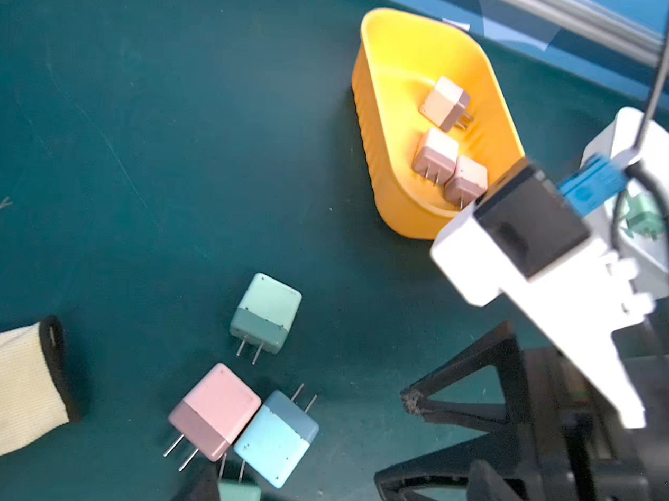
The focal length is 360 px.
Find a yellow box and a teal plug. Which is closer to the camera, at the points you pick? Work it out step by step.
Yellow box: at (415, 49), depth ≈ 42.1 cm
Teal plug: at (267, 309), depth ≈ 26.0 cm
Comparison: 26.0 < 42.1
Closer to the camera: teal plug
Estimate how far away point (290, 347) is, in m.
0.28
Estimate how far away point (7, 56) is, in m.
0.29
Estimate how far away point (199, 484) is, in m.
0.08
